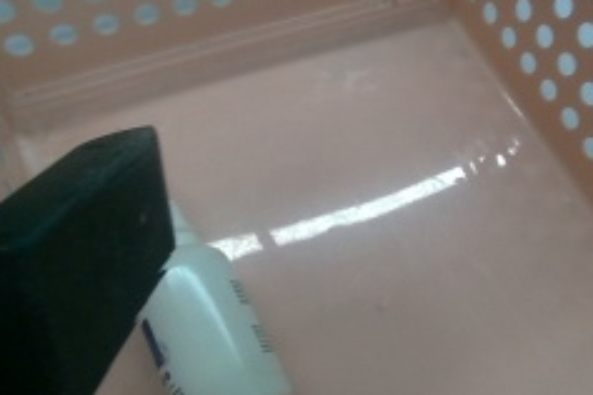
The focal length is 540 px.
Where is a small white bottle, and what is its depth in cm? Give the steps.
Position in the image: (221, 373)
Endpoints: (150, 347), (246, 299)
Span in the image = sqrt((246 - 150)**2 + (347 - 299)**2) = 107 px
Real span ~ 2.8 cm
Distance from the camera = focal length * real span / span in the image = 540 * 2.8 / 107 = 14.1 cm
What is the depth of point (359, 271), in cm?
19.3
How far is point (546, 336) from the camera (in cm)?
19.1
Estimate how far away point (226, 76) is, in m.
0.223
